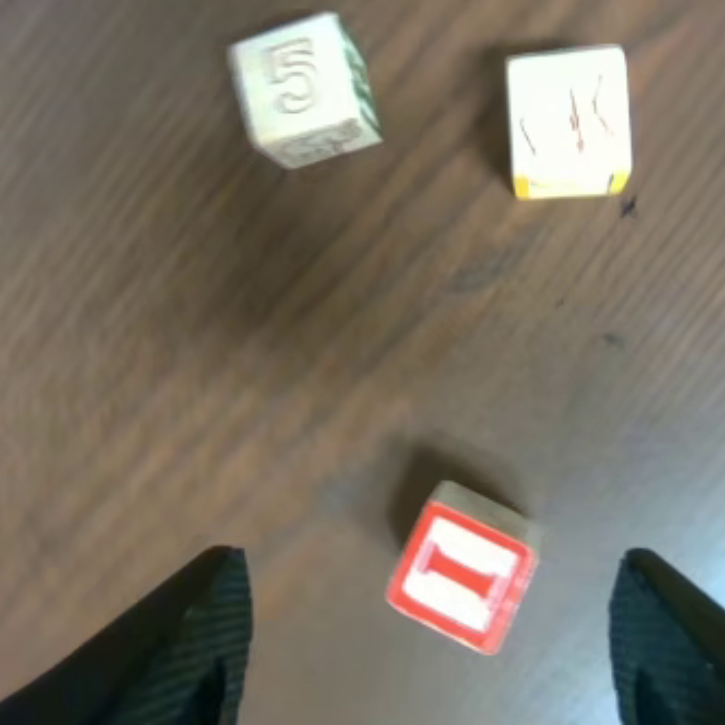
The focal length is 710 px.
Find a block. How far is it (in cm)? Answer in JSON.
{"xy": [295, 66], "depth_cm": 19.0}
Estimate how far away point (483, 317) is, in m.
0.211
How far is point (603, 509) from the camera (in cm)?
20.4
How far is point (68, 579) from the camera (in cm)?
23.0
